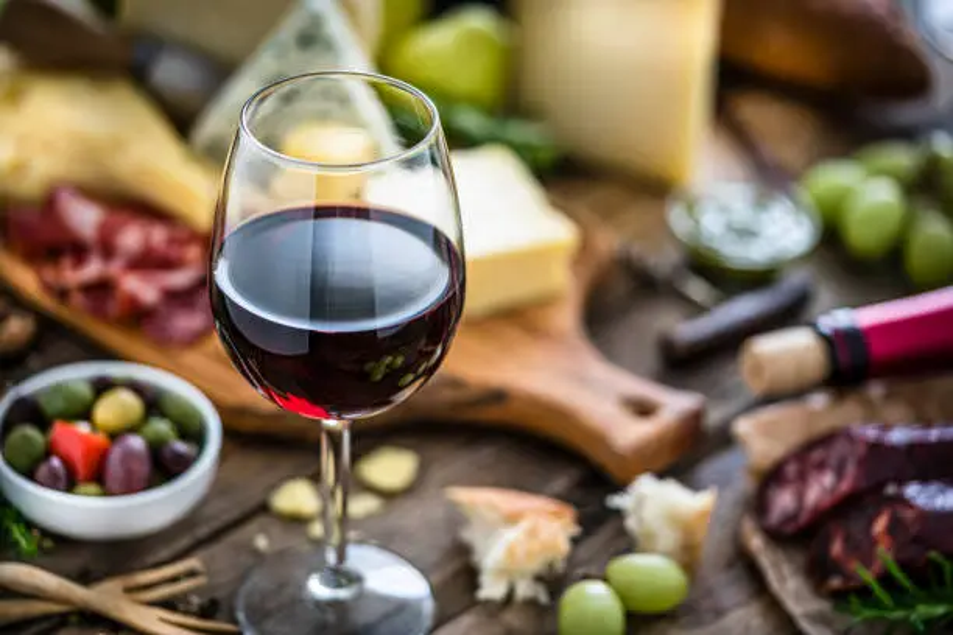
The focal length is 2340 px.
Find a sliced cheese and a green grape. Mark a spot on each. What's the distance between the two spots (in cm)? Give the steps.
Sliced cheese: at (492, 228), depth: about 100.6 cm
Green grape: at (874, 218), depth: about 105.6 cm
Gap across the image: about 17.3 cm
Depth gap = 105.6 - 100.6 = 5.0 cm
Straight-line distance = sqrt(gap across the image^2 + depth gap^2) = sqrt(17.3^2 + 5.0^2) = 18.0 cm
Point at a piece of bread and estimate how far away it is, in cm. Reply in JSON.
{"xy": [514, 539], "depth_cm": 88.1}
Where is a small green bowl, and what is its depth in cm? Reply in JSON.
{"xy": [743, 229], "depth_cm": 106.7}
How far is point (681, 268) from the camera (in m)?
1.067
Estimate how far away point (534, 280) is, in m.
1.010
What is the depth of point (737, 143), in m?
1.155
